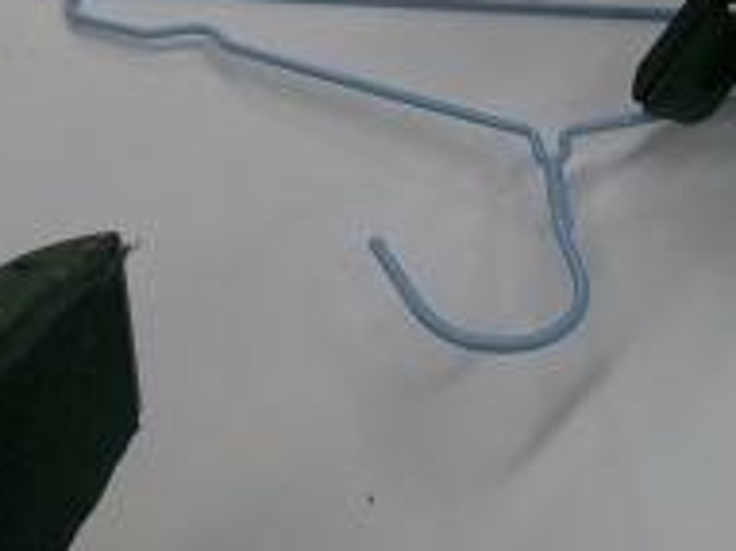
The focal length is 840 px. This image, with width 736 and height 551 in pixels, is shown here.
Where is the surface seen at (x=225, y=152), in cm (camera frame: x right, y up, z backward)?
(-5.0, 4.4, -30.0)

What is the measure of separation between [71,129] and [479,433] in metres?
0.187

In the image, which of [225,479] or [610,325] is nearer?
[225,479]

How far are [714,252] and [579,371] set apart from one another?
67mm

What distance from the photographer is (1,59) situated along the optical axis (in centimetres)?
33.4

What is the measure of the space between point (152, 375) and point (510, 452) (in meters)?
0.103

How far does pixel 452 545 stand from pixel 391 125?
0.155 metres

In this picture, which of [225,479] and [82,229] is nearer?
[225,479]

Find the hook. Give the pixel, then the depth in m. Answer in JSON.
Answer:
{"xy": [506, 344], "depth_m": 0.245}

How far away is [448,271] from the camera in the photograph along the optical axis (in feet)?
0.868

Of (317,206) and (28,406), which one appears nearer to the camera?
(28,406)

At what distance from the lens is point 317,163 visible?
0.969ft

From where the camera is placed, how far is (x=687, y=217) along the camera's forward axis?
0.902 ft

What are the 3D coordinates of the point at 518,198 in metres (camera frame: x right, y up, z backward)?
(0.052, 0.026, -0.283)

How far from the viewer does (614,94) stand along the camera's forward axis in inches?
12.34

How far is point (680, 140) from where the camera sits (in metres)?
0.298

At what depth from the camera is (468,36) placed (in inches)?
13.29

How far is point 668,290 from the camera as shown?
257 millimetres
